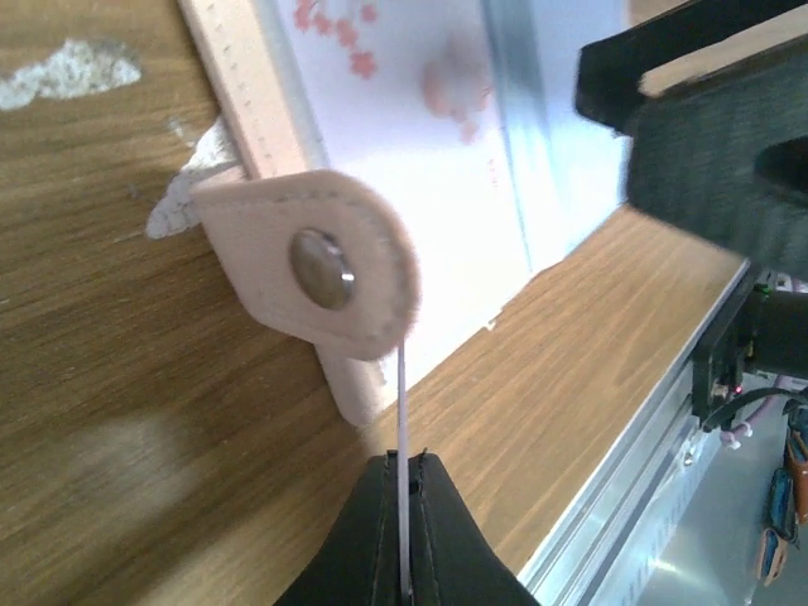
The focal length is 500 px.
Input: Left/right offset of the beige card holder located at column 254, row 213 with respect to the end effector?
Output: Left by 0.8 in
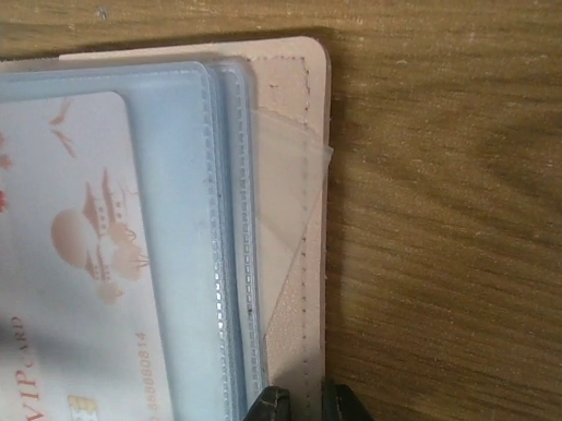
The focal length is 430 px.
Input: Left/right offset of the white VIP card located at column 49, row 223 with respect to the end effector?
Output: Left by 2.3 in
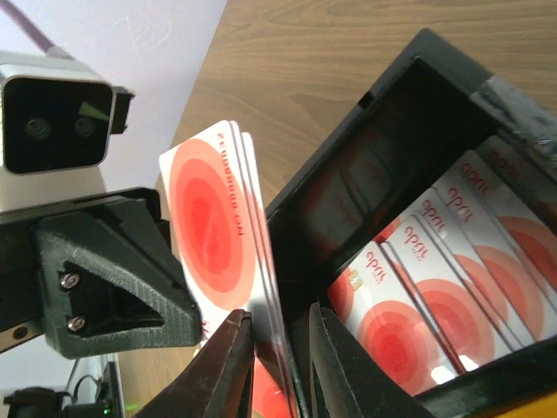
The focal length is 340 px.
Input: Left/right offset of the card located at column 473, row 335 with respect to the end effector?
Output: Right by 3.4 in
